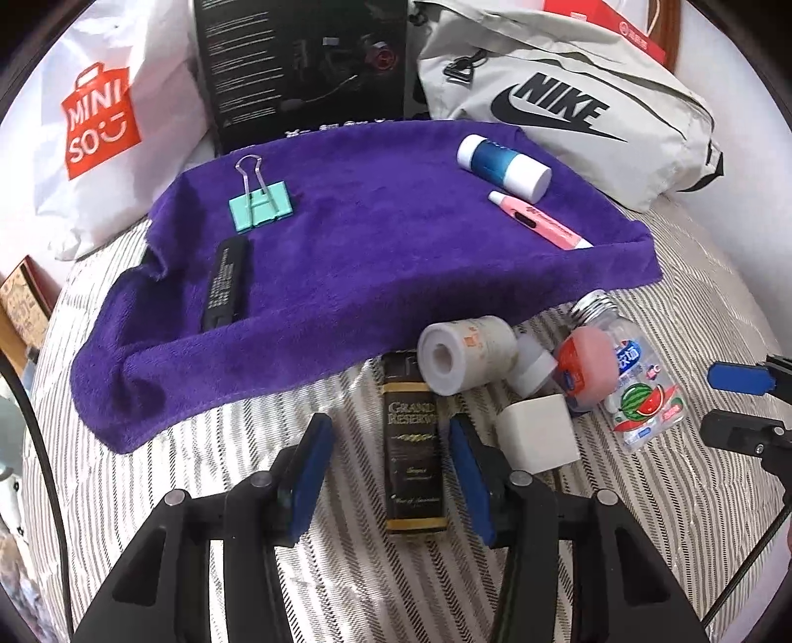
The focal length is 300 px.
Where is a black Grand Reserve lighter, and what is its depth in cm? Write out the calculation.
Location: (414, 465)
Edges: (384, 443), (439, 441)
Size in pixels = sqrt((439 - 384)**2 + (443 - 441)**2) = 55 px
True size ~ 2.1 cm
Distance from the camera = focal length * true size / size in pixels = 300 * 2.1 / 55 = 11.5 cm
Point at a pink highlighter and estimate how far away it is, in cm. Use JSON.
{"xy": [523, 213], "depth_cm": 18.7}
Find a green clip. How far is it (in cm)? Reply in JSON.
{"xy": [268, 204], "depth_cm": 18.6}
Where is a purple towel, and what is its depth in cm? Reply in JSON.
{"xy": [394, 242], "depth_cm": 17.8}
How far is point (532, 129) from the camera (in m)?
0.230
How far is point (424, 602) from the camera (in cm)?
8.5
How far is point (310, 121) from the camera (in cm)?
25.3
